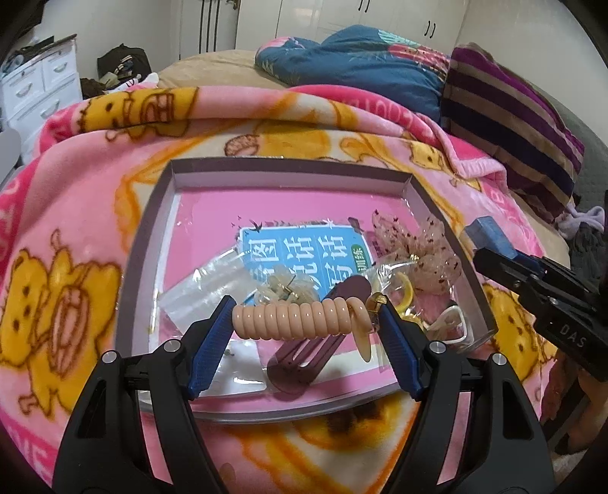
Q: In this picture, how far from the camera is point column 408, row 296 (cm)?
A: 17.9 cm
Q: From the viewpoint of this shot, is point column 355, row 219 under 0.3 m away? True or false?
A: true
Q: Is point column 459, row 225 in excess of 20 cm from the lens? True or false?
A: true
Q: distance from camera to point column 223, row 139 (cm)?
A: 31.0 cm
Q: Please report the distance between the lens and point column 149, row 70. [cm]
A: 121.7 cm
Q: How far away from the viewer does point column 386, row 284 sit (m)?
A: 0.181 m
